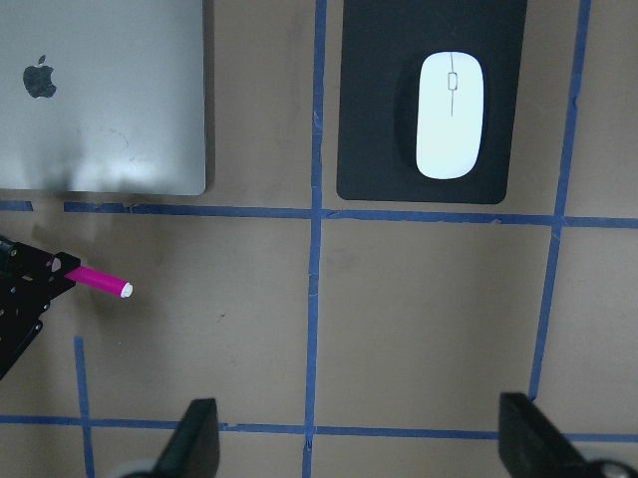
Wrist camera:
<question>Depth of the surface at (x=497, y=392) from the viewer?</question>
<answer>roughly 19.6in</answer>
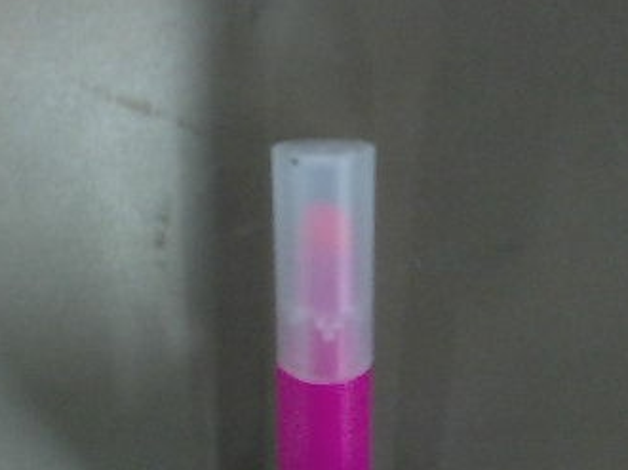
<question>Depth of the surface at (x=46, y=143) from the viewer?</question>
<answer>roughly 5.4in</answer>
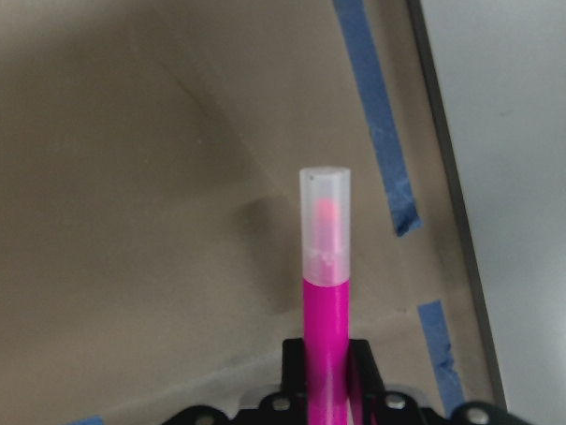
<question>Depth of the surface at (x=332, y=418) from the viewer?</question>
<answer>roughly 5.7in</answer>
